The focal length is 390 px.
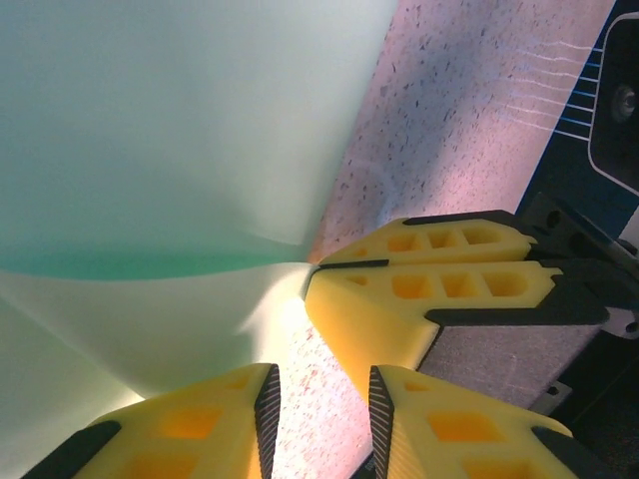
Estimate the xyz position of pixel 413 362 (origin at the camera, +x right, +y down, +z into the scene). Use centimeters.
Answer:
(2.3, 3.0, 9.3)

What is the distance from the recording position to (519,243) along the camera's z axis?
113 mm

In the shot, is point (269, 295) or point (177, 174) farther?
point (269, 295)

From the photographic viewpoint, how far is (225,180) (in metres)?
0.083

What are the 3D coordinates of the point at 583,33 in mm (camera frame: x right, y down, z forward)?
(247, -192, 360)

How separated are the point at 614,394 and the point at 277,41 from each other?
0.392ft

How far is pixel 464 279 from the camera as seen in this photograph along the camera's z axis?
0.342 ft

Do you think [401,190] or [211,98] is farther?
[401,190]

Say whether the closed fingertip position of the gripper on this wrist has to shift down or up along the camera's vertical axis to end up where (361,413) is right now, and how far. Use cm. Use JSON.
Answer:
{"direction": "down", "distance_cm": 9.6}

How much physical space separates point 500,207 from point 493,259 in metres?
0.321

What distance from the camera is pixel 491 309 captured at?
0.090m

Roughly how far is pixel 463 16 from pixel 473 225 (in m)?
0.079

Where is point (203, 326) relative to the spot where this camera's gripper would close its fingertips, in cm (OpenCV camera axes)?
(-2.9, -1.3, 0.1)

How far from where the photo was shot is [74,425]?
7.8 cm

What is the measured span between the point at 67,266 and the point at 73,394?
1.14 inches

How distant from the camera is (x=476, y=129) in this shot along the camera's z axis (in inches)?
8.48

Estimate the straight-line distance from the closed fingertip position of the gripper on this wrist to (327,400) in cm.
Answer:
12.5

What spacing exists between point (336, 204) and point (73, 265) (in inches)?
3.11

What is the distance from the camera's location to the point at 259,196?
0.093 meters

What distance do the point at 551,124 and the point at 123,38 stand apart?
505 mm

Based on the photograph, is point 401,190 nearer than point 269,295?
No

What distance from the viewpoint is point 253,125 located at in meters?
0.083

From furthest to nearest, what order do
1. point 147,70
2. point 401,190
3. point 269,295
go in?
point 401,190 > point 269,295 > point 147,70

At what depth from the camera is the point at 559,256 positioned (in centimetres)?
11.2

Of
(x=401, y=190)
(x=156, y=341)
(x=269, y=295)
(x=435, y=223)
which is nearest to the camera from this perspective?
(x=156, y=341)

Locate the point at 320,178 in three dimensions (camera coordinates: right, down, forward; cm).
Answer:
(0.0, -1.7, 11.2)

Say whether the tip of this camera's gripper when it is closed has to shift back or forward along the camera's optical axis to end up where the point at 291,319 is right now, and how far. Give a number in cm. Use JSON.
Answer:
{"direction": "forward", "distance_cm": 3.9}
